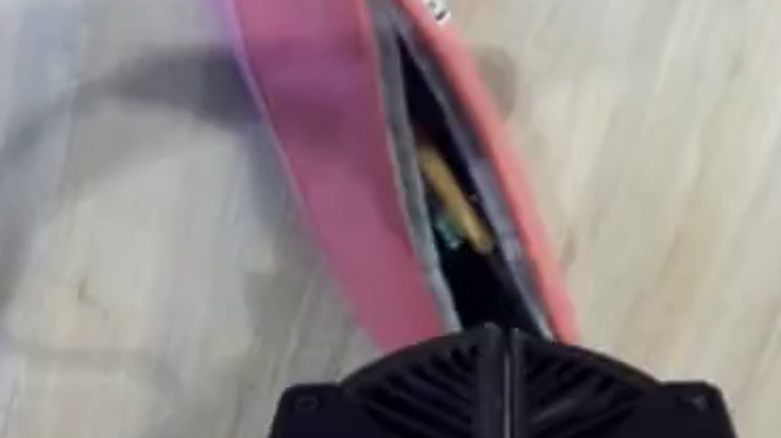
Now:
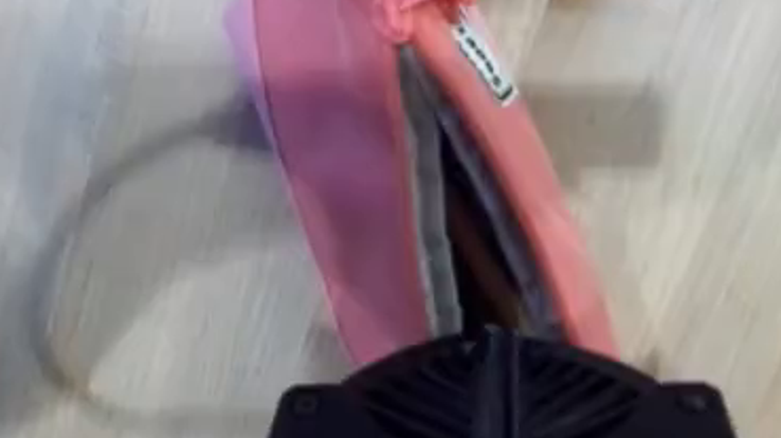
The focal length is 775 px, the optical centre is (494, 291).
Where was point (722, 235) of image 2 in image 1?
[621, 135]
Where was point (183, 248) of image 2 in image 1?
[164, 162]
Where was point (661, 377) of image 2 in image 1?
[577, 257]
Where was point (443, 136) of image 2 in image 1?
[399, 45]
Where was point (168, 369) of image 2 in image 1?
[156, 269]
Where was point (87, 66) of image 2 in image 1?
[69, 1]
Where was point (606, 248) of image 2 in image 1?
[527, 149]
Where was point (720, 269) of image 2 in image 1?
[621, 164]
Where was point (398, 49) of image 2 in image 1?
out of view
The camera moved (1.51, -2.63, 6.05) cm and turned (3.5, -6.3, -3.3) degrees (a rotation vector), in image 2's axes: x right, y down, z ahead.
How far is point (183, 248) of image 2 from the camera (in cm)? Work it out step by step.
Same point in image 1: (164, 162)
Lens distortion: small
Corrected for the turn = (164, 162) rotated by (-3.5, 6.3, 3.3) degrees = (269, 199)
Shift in x = 269 - 183 = 86 px
Pixels from centre = 269 - 494 = -225 px
Depth = (focal length × move right - pixels from centre × move ahead) / shift = (775 × 1.51 - (-225) × 6.05) / 86 = (1170.25 - (-1361.25)) / 86 = 2531.5 / 86 = 29.4 cm
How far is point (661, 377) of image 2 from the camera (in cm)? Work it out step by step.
Same point in image 1: (577, 257)
Lens distortion: small
Corrected for the turn = (577, 257) rotated by (-3.5, 6.3, 3.3) degrees = (665, 312)
Shift in y = 312 - 377 = -65 px
Pixels from centre = 312 - 291 = 21 px
Depth = (focal length × move down - pixels from centre × move ahead) / shift = (775 × (-2.63) - 21 × 6.05) / (-65) = (-2038.25 - 127.05) / (-65) = -2165.3 / (-65) = 33.3 cm
